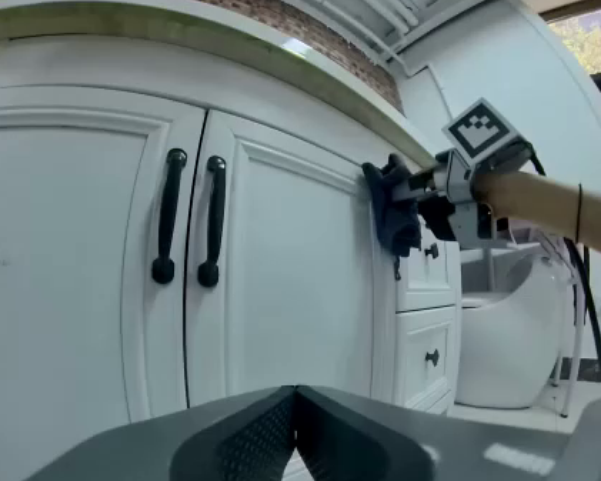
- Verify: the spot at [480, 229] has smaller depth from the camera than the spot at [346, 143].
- Yes
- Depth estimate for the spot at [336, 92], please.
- 0.301 m
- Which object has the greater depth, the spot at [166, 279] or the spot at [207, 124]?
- The spot at [207, 124]
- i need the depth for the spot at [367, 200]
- 0.321 m
